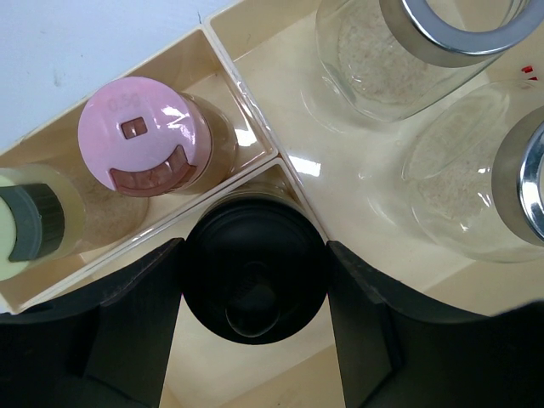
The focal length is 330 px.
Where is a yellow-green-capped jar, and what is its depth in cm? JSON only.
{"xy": [30, 225], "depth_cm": 13.0}
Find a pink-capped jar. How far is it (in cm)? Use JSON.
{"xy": [140, 132], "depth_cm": 12.7}
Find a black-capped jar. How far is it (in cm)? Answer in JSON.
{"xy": [255, 272], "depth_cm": 11.0}
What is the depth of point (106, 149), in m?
0.127
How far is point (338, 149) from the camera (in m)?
0.236
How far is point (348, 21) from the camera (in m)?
0.224
